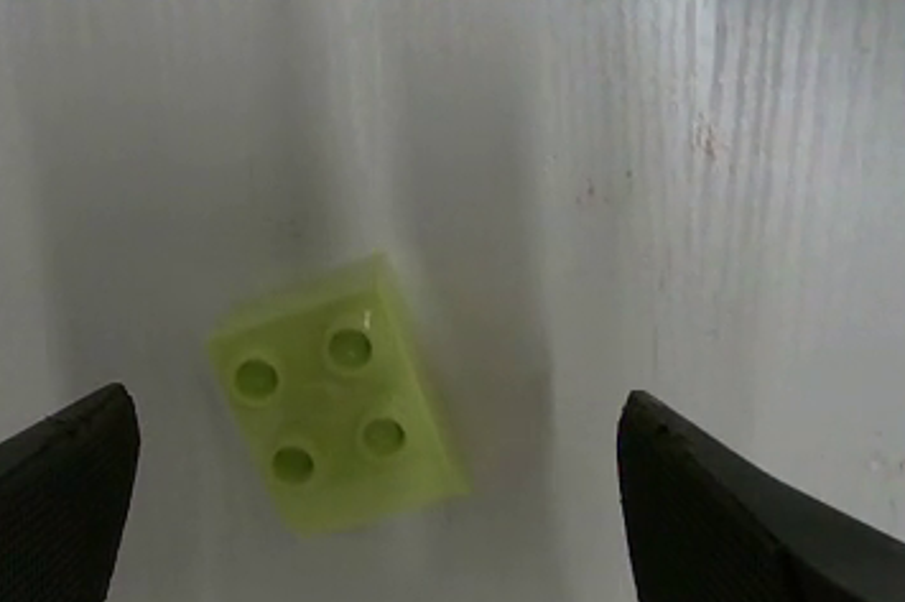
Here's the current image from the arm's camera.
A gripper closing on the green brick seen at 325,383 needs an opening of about 32 millimeters.
